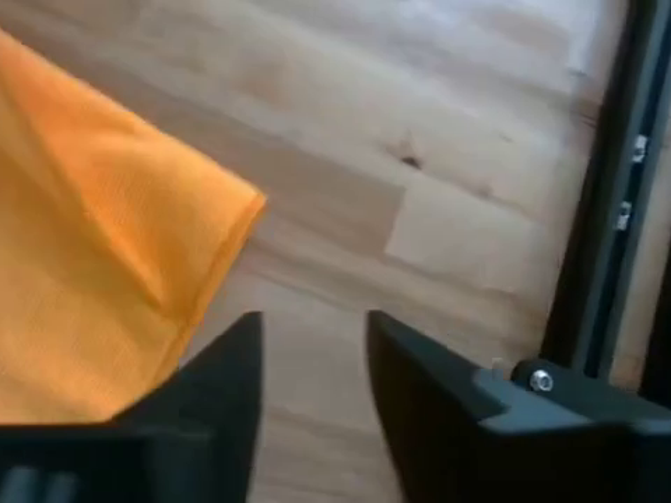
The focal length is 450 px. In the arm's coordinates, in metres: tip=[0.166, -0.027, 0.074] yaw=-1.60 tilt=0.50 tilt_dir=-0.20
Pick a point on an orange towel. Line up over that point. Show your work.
Orange towel: at (34, 229)
Spot straight below the gripper: (280, 321)
Gap right in the picture ≈ -0.105 m
Gap up in the picture ≈ 0.038 m
Picture right, in the arm's axes = (cos(yaw), sin(yaw)) = (cos(-1.60), sin(-1.60)) = (-0.029, -1.000)
Picture up, in the arm's axes = (-sin(yaw), cos(yaw)) = (1.000, -0.029)
Move = gap right * picture right + gap up * picture up = -0.105 * (-0.029, -1.000) + 0.038 * (1.000, -0.029) = (0.041, 0.104) m
Goal = tip + move = (0.166, -0.027) + (0.041, 0.104) = (0.207, 0.077) m
Distance to move = sqrt(0.041^2 + 0.104^2) = 0.112 m
Lined up already (within 0.02 m)? 0.112 >= 0.02, so no
